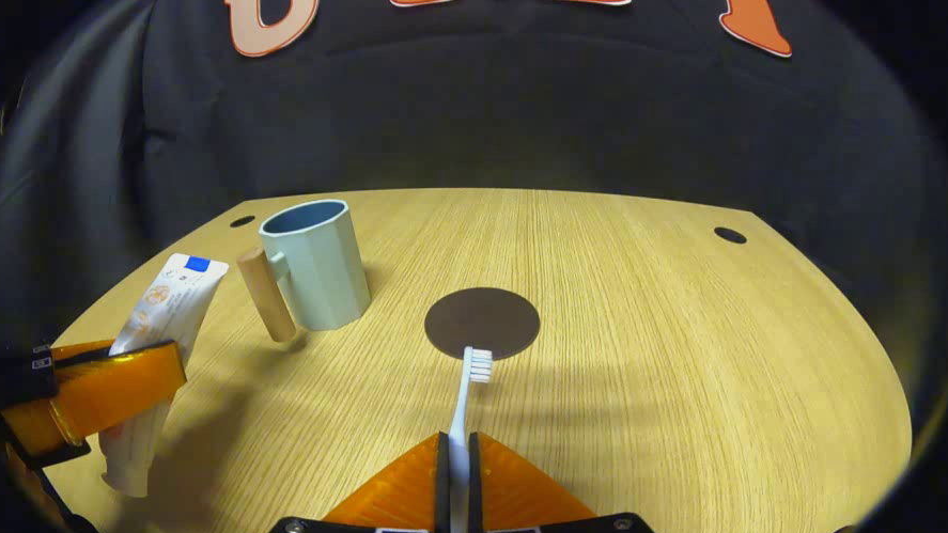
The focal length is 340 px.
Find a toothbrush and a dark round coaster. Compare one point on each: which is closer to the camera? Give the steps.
Toothbrush: at (476, 373), depth ≈ 18.0 cm
Dark round coaster: at (485, 319), depth ≈ 26.9 cm
Comparison: 18.0 < 26.9
Answer: toothbrush
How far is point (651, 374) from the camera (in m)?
0.205
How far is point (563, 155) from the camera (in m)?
0.480
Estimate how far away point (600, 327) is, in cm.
25.2
